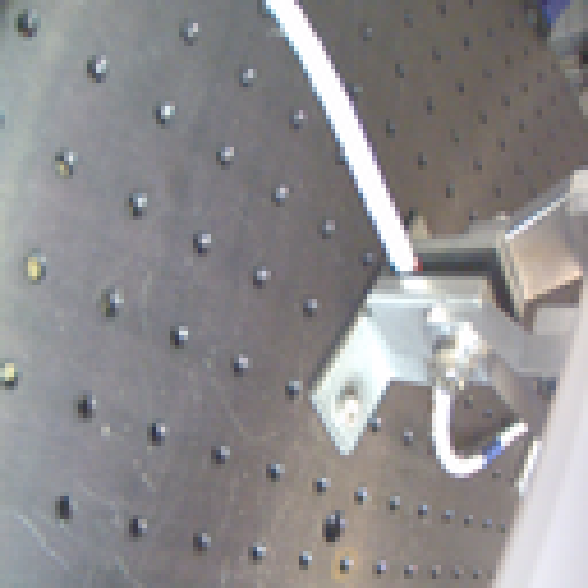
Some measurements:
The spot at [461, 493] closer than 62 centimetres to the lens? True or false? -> True.
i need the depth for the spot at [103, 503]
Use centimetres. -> 13.5 centimetres.
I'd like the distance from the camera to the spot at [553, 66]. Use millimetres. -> 340 millimetres.
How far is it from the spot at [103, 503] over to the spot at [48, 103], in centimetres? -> 9.1 centimetres.
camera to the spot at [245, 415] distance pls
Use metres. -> 0.167 metres.
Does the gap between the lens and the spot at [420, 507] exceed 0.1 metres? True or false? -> True.
